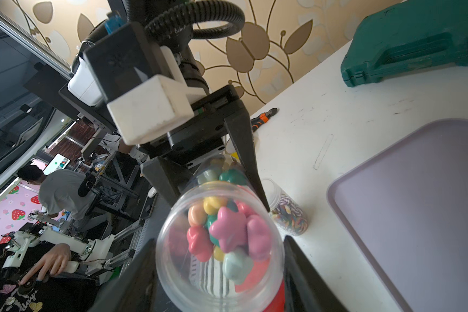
Input: find the forward offset of the lilac tray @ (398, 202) from the fingertips along the tool axis
Answer in cm. Roughly is fine.
Output: 14 centimetres.
Input: Need the left-right offset of the lilac tray wrt the fingertips. Answer in cm. Roughly is fine.
Output: 27 centimetres right.
